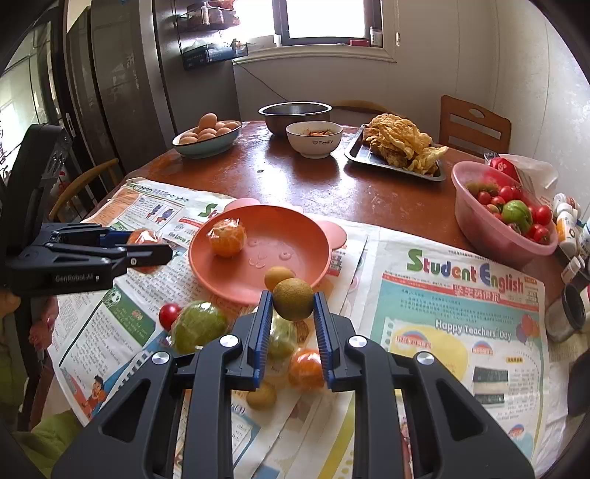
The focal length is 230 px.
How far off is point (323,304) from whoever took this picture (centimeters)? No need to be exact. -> 11 centimeters
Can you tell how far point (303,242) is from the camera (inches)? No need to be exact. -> 10 inches
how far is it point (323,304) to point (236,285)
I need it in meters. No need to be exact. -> 0.14 meters
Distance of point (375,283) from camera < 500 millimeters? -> Yes
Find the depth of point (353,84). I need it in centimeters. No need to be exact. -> 96 centimeters
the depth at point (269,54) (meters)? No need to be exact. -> 0.93 meters
